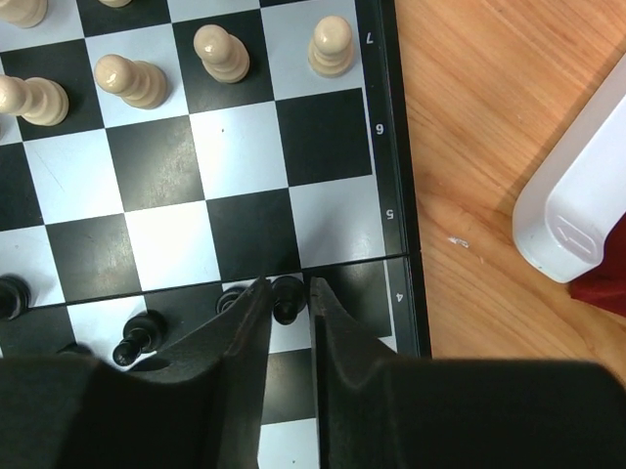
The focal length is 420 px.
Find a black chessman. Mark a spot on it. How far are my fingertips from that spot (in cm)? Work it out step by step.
Where the fingertips would meet: at (290, 287), depth ≈ 14.9 cm
Black chessman: at (145, 327), depth ≈ 15.9 cm
Ahead = object depth − fingertip depth = 15.9 − 14.9 = 1.0 cm
Right of the fingertips ≈ -5.6 cm
Down from the fingertips ≈ 1.7 cm
Total distance = √(ahead² + right² + down²) = √(1.0² + (-5.6)² + 1.7²) = 5.9 cm
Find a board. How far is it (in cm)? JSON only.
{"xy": [130, 205], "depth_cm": 15.7}
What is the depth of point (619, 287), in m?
0.151
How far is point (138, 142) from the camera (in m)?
0.153
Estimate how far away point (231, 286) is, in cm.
16.3
